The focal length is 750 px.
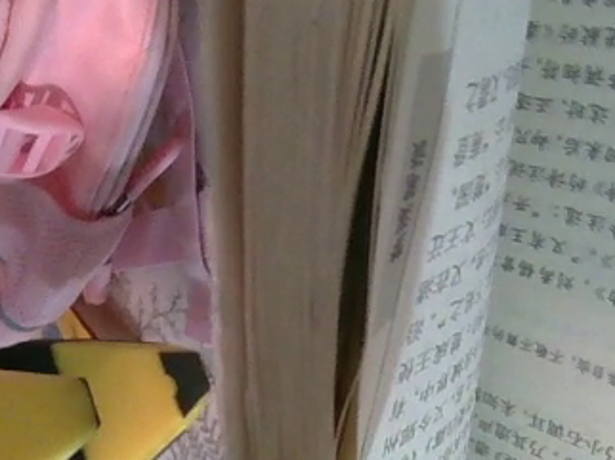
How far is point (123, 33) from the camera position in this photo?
24.3 centimetres

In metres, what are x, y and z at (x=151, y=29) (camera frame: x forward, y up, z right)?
(0.246, 0.065, -0.051)

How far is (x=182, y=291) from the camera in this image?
32.9cm

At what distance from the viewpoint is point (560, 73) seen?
5.08 inches

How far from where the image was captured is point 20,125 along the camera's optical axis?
262 mm

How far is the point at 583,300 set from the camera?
0.438ft

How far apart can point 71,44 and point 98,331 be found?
0.203 m

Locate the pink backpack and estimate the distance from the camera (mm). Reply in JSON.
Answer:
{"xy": [29, 52], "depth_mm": 246}

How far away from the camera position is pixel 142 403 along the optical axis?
252 mm

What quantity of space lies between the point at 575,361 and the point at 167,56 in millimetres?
173

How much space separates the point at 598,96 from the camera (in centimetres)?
12.5

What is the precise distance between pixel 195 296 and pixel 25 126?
0.099 meters

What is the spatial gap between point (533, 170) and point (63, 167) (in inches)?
7.86

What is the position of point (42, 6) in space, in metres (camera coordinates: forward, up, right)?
(0.233, 0.069, -0.082)

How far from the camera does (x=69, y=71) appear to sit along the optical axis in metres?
0.255
